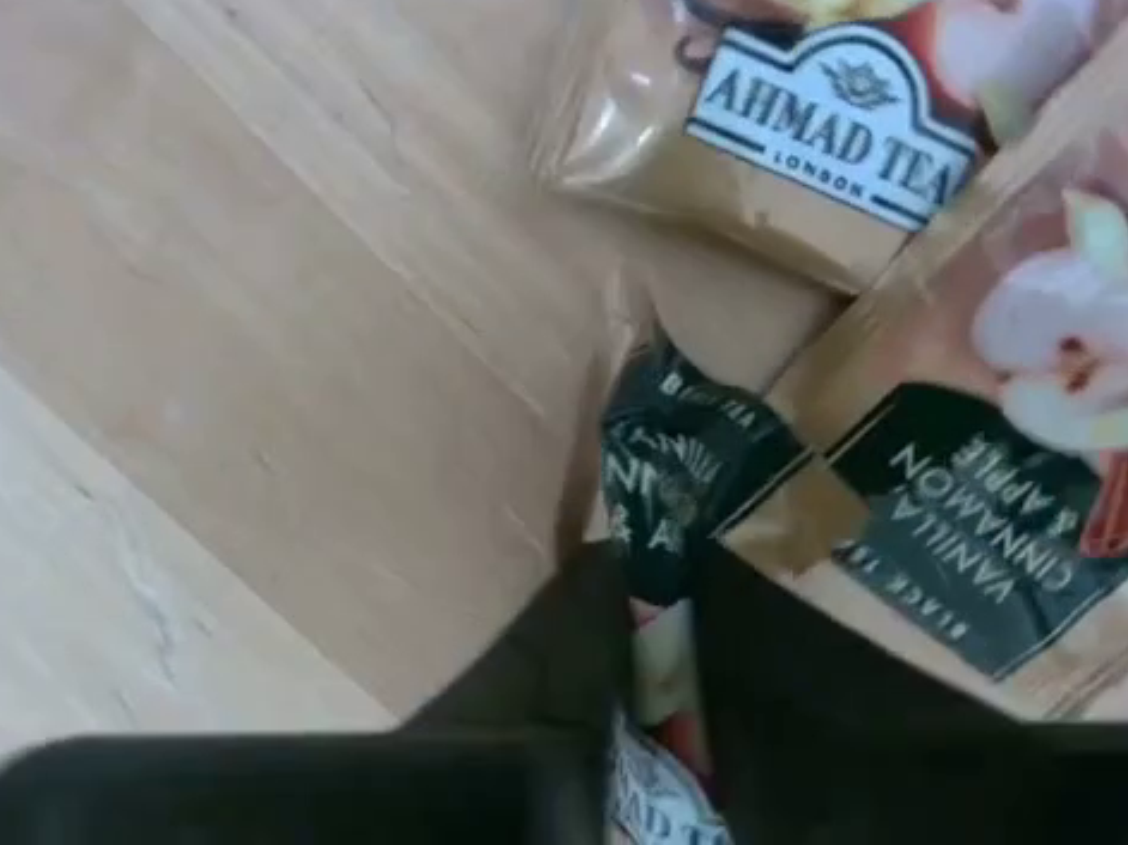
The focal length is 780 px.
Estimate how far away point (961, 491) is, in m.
0.096
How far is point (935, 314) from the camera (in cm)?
9.3
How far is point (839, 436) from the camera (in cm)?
9.6
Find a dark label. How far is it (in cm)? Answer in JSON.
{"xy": [980, 499], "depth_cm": 9.6}
